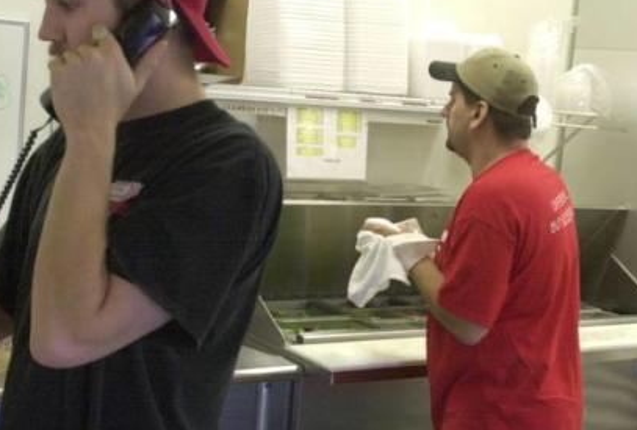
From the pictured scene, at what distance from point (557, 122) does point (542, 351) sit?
1.41m

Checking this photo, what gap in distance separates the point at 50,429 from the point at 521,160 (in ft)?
5.02

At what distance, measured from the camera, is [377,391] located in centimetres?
303

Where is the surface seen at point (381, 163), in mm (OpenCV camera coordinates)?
(207, -167, 3723)

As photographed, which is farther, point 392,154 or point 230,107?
point 392,154

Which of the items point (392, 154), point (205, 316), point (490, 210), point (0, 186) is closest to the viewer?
point (205, 316)

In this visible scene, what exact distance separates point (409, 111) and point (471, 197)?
0.96m

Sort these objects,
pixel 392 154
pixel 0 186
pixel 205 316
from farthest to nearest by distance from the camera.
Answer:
pixel 392 154 → pixel 0 186 → pixel 205 316

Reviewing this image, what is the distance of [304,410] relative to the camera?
9.51 feet

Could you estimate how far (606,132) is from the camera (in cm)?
397

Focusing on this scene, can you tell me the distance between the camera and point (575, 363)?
2.64 metres

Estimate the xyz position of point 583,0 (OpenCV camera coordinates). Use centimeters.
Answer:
(95, -76, 408)

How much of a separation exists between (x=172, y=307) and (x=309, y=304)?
2209mm

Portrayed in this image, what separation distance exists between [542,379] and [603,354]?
2.80ft

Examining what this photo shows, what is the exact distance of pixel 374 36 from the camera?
337cm

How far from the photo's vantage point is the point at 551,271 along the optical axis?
98.6 inches

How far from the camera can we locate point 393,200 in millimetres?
3453

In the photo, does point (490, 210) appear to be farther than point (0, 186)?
No

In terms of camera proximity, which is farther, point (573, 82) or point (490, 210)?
point (573, 82)

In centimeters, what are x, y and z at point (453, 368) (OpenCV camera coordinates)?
(31, 35, 255)

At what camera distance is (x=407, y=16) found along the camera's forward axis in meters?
3.62

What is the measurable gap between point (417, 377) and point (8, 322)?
63.6 inches

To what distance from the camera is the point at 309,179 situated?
10.9 ft
